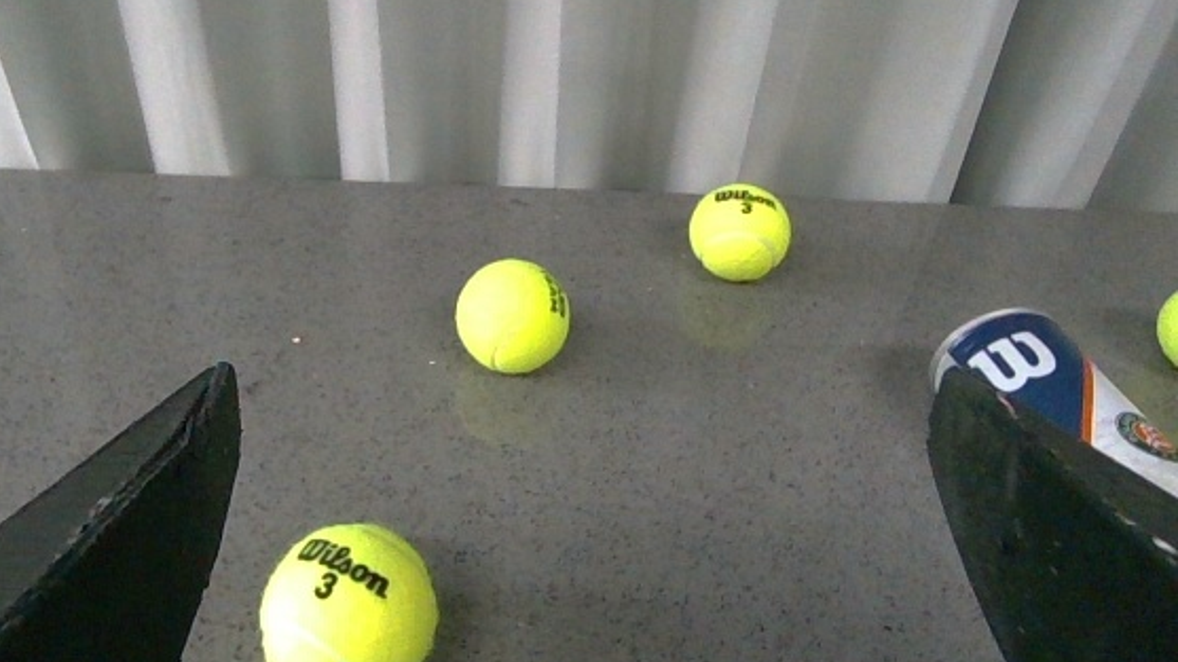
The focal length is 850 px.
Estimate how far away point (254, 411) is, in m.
0.470
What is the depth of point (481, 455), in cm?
45.2
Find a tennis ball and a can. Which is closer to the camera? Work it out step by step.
Tennis ball: at (512, 316), depth: about 47.4 cm
Can: at (1016, 347), depth: about 39.9 cm
Comparison: 39.9 < 47.4
Closer: can
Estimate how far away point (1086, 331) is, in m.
0.580
